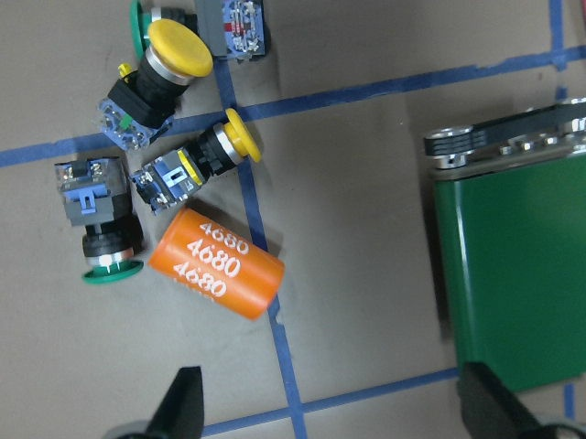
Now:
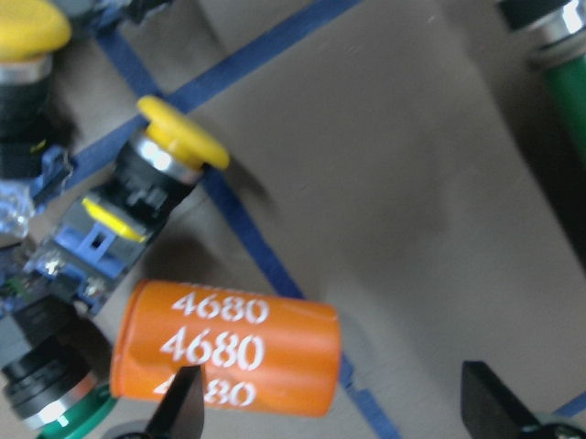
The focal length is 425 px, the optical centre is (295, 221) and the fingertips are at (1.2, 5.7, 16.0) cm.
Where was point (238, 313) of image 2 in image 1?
[232, 243]
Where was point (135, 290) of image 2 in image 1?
[181, 210]
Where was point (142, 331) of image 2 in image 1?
[180, 232]
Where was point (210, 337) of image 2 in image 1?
[214, 249]
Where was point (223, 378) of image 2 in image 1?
[212, 275]
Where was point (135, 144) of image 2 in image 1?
[215, 131]
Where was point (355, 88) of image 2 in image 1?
[343, 144]
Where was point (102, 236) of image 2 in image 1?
[179, 174]
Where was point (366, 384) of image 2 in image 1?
[284, 321]
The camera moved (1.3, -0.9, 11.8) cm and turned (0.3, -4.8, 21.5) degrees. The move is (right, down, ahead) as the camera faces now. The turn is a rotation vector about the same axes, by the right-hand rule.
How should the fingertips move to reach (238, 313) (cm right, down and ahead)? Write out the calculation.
In image 1: (232, 243)
Lens distortion: small
Corrected for the turn = (232, 243) rotated by (-0.3, 4.8, -21.5) degrees = (280, 260)
Shift in y = 260 − 313 = -53 px
Pixels from centre = 260 − 221 = 39 px
Depth = (focal length × move down − pixels from centre × move ahead) / shift = (425 × (-0.9) − 39 × 11.8) / (-53) = (-382.5 − 460.2) / (-53) = -842.7 / (-53) = 15.9 cm
Right of the camera = (x − centre x) × depth / focal length = (238 − 295) × 15.9 / 425 = -2.1 cm
Down from the camera = (y − centre y) × depth / focal length = (313 − 221) × 15.9 / 425 = 3.4 cm
Offset = (right, down, depth) − fingertips = (-2.1, 3.4, 15.9) − (1.2, 5.7, 16.0) = (-3.3, -2.3, -0.1) cm
Between the fingers? no
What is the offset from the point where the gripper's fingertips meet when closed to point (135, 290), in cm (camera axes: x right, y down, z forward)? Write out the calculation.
In image 1: (181, 210)
Lens distortion: small
Corrected for the turn = (181, 210) rotated by (-0.3, 4.8, -21.5) degrees = (222, 248)
Shift in x = 222 − 135 = 87 px
Pixels from centre = 222 − 295 = -73 px
Depth = (focal length × move right − pixels from centre × move ahead) / shift = (425 × 1.3 − (-73) × 11.8) / 87 = (552.5 − (-861.4)) / 87 = 1413.9 / 87 = 16.3 cm
Right of the camera = (x − centre x) × depth / focal length = (135 − 295) × 16.3 / 425 = -6.1 cm
Down from the camera = (y − centre y) × depth / focal length = (290 − 221) × 16.3 / 425 = 2.6 cm
Offset = (right, down, depth) − fingertips = (-6.1, 2.6, 16.3) − (1.2, 5.7, 16.0) = (-7.3, -3.1, 0.3) cm
Between the fingers? no
